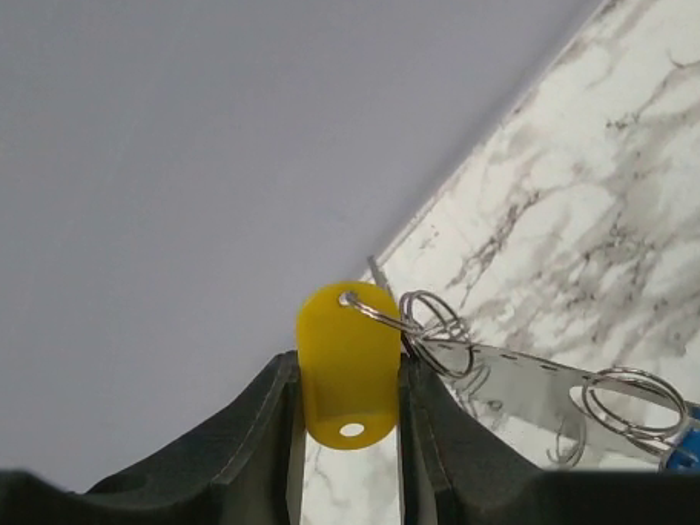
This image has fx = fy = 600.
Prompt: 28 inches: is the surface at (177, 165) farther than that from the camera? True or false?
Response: False.

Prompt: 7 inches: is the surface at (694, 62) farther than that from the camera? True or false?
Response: True.

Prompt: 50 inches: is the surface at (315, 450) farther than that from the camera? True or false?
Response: False.

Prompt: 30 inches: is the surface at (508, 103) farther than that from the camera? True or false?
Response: False.

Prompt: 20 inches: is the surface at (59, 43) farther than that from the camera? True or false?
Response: False.

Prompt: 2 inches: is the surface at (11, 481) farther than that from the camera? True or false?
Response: False.

